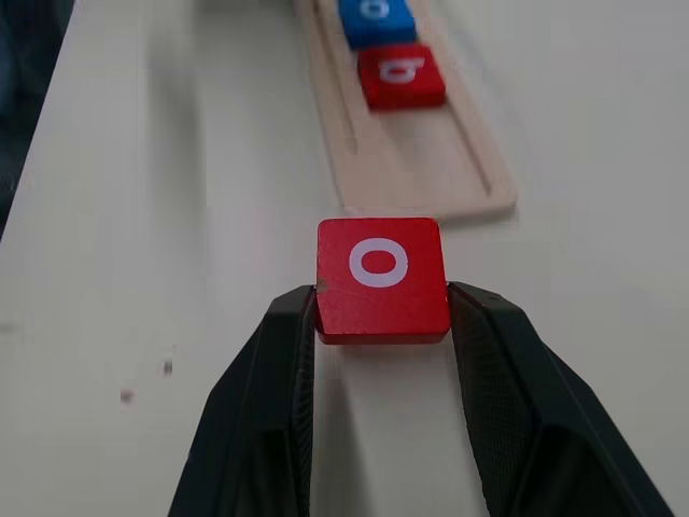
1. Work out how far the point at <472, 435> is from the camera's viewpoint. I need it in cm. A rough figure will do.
9 cm
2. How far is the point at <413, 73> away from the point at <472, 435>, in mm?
143 mm
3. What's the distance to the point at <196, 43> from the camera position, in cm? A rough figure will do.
19 cm
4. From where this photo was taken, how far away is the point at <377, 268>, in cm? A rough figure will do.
10 cm
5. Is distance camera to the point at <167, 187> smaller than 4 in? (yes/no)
no
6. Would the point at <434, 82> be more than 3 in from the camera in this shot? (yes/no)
yes
